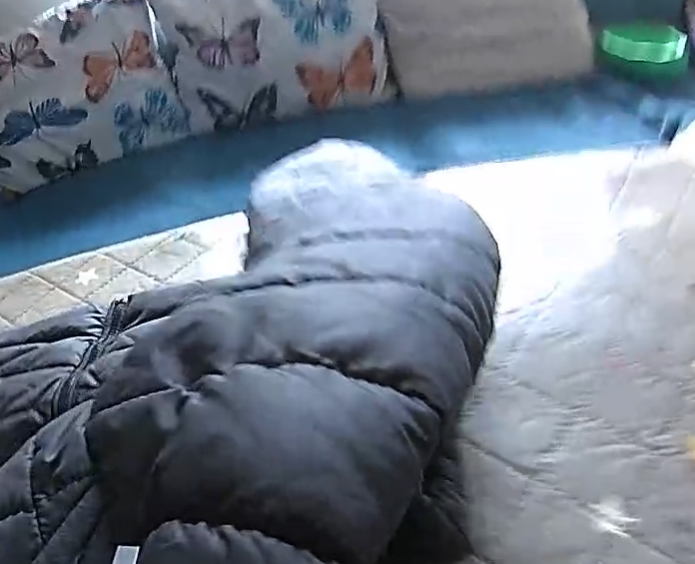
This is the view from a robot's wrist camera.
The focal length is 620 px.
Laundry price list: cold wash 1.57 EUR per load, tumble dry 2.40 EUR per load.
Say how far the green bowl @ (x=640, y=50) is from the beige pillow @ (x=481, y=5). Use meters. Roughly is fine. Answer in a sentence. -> In the real scene, the green bowl @ (x=640, y=50) and the beige pillow @ (x=481, y=5) are separated by 0.4 metres, point to point.
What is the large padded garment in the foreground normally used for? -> It is worn to keep a person warm in cold weather.
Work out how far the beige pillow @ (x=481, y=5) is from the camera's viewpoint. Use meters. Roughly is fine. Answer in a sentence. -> The scene depth at the beige pillow @ (x=481, y=5) is 1.5 metres.
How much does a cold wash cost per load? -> A cold wash costs 1.57 EUR per load.
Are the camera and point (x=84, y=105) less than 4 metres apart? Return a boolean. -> True
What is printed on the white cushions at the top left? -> They are printed with butterflies in several colours.
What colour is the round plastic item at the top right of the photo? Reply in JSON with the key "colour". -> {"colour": "green"}
